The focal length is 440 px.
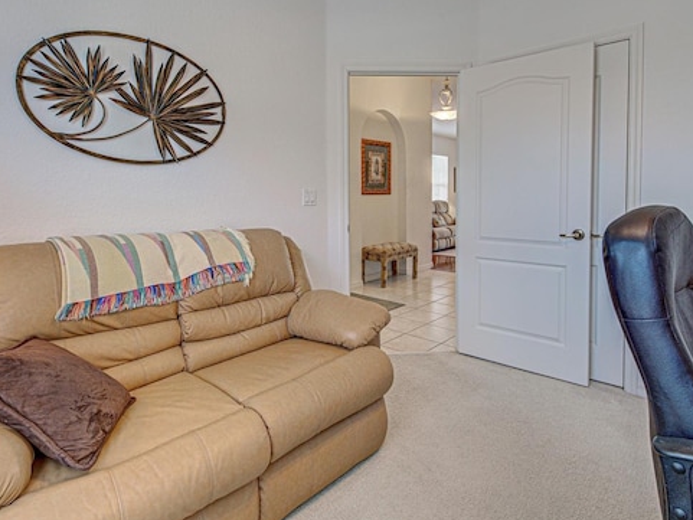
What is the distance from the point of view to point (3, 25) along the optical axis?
1768 millimetres

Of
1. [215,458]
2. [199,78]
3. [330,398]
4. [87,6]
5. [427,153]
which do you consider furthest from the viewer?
[427,153]

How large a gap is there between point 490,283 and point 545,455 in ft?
4.37

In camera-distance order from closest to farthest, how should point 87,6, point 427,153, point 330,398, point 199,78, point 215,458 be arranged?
point 215,458 → point 330,398 → point 87,6 → point 199,78 → point 427,153

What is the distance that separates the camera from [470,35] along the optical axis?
3162mm

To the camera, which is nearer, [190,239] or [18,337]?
[18,337]

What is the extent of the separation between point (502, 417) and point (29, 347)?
221 cm

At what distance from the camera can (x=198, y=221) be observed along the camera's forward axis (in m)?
2.44

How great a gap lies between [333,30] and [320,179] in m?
1.06

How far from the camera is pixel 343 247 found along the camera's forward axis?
3.30 m

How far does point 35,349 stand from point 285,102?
2.09m

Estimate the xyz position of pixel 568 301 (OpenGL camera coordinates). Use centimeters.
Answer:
(139, -26, -281)

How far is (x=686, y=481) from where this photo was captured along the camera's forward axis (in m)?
0.94

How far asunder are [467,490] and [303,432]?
0.77 meters

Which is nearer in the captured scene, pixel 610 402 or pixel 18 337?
pixel 18 337

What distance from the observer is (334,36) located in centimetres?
311

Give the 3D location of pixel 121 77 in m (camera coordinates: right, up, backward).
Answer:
(-1.10, 0.90, -2.10)

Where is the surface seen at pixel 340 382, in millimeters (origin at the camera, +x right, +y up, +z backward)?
(-25, -484, -1753)

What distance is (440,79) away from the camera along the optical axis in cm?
635

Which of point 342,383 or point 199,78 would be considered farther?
point 199,78

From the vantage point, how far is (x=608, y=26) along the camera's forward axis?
262 centimetres

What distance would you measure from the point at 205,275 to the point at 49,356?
0.77 meters

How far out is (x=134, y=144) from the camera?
217cm
